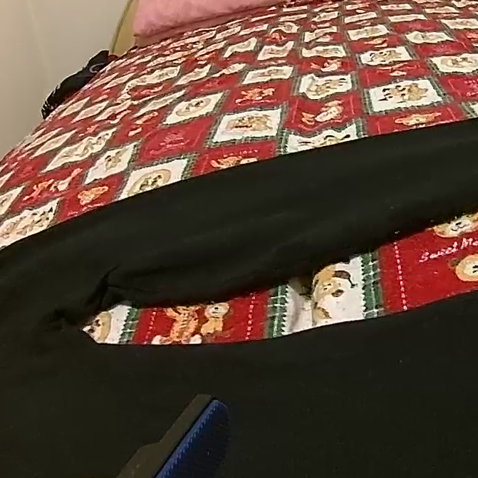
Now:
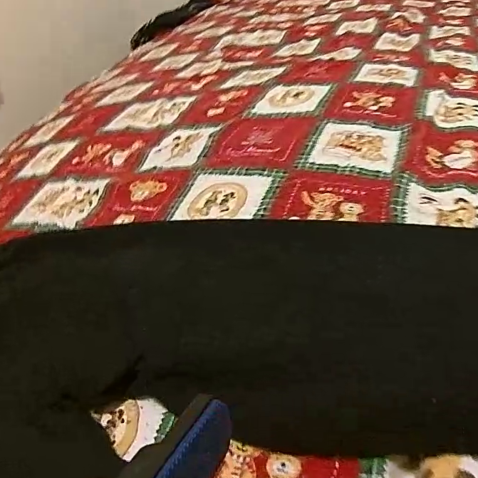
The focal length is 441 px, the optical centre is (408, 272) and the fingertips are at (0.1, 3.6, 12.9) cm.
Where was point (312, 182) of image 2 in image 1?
[217, 153]
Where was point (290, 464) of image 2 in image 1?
[221, 306]
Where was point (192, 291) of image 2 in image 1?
[141, 230]
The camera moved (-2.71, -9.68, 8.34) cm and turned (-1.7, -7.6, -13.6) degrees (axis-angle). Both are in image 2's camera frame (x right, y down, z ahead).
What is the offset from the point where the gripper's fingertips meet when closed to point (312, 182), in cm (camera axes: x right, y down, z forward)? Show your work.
In image 1: (217, 153)
Lens distortion: too large to triangulate
Estimated depth ~ 33.8 cm
Right of the camera ~ -7.6 cm
Down from the camera ~ -7.2 cm
Offset = (right, down, depth) - fingertips = (-7.6, -7.2, 33.8) - (0.1, 3.6, 12.9) = (-7.7, -10.8, 20.9) cm
Between the fingers? no
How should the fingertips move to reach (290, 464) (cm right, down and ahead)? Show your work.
In image 1: (221, 306)
Lens distortion: too large to triangulate
Estimated depth ~ 18.1 cm
Right of the camera ~ -5.3 cm
Down from the camera ~ 8.7 cm
Offset = (right, down, depth) - fingertips = (-5.3, 8.7, 18.1) - (0.1, 3.6, 12.9) = (-5.4, 5.1, 5.2) cm
Between the fingers? no
